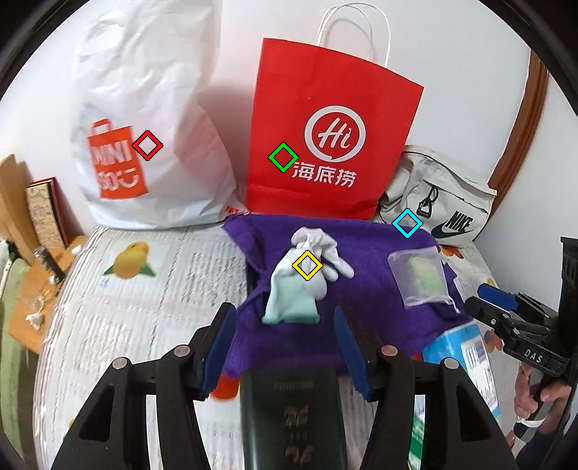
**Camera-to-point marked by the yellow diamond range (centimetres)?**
20.5 cm.

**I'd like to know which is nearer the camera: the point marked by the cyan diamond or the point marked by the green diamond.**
The point marked by the green diamond.

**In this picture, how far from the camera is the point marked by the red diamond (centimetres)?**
17.6 cm.

